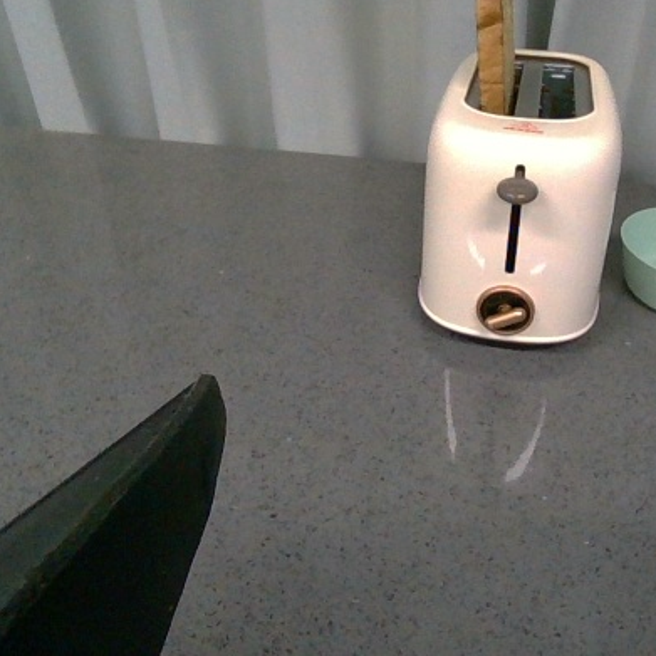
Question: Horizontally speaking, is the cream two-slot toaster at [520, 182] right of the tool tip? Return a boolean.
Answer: true

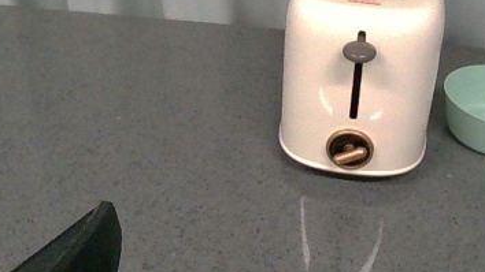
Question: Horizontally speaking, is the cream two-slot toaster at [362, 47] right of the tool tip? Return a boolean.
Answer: true

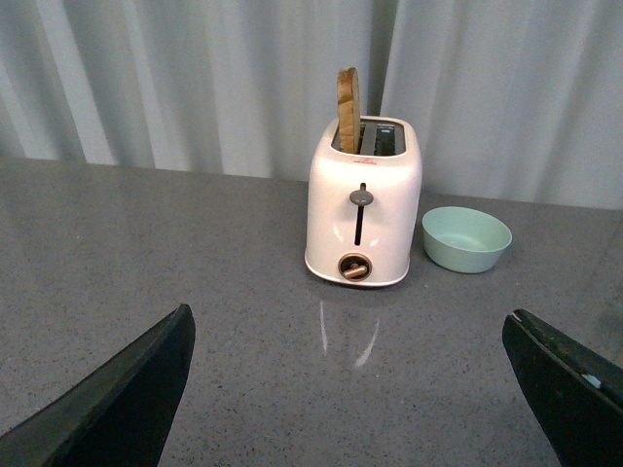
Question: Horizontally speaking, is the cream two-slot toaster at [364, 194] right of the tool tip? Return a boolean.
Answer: true

